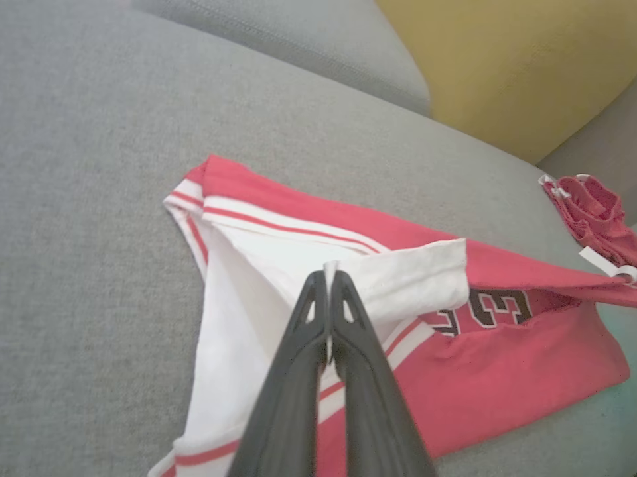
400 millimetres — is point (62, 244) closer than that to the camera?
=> Yes.
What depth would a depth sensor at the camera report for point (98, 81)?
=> ~222 millimetres.
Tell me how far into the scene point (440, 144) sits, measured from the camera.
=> ~414 millimetres.
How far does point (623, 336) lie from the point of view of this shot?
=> ~365 millimetres.
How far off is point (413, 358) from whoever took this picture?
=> ~187 millimetres.
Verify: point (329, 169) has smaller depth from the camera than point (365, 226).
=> No.
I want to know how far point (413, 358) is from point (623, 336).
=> ~365 millimetres.
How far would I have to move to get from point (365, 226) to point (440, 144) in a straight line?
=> ~250 millimetres.
